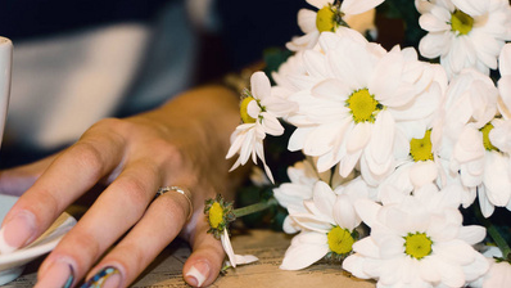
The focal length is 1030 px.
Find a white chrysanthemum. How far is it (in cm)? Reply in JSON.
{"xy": [361, 106], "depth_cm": 43.9}
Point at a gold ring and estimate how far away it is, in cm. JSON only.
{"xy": [177, 190], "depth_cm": 51.5}
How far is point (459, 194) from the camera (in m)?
0.436
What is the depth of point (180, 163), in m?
0.542
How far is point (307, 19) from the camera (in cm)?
50.8
